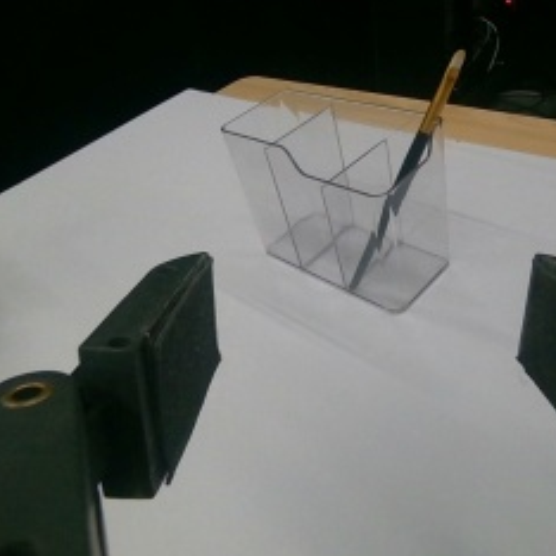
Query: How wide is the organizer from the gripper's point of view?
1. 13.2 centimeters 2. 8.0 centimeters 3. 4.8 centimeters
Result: 1.
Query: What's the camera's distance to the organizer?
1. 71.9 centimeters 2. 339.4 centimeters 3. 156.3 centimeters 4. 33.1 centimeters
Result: 4.
